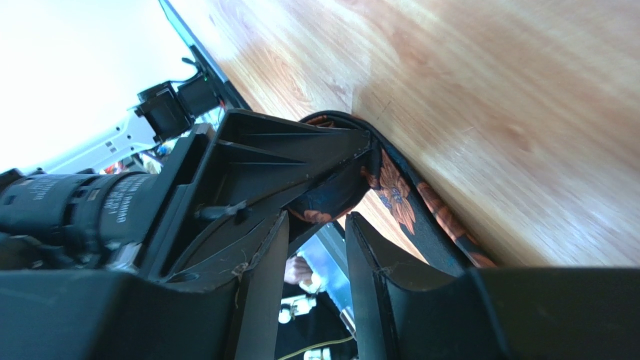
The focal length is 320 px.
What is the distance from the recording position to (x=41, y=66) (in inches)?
27.45

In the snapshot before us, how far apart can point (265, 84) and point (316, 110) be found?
110 millimetres

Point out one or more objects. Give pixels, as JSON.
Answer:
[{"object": "tie", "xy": [398, 197]}]

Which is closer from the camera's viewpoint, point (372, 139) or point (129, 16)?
point (372, 139)

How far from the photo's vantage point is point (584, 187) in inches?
3.51

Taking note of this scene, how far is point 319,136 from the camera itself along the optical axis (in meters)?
0.178

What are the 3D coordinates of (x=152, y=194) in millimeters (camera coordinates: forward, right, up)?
(154, -78, -8)

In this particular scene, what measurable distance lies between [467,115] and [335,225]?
290 mm

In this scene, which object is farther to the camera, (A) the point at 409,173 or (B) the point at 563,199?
(A) the point at 409,173

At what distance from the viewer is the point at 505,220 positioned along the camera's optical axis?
124mm

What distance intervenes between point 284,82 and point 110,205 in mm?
159

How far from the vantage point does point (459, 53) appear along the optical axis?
3.99 inches

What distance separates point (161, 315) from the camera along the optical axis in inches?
1.54

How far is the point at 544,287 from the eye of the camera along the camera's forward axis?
0.108ft

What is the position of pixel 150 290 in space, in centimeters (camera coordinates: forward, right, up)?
(3.7, -1.9, -1.3)

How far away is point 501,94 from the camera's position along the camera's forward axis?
96 millimetres

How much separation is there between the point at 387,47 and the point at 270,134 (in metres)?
0.081

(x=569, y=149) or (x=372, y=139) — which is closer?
(x=569, y=149)
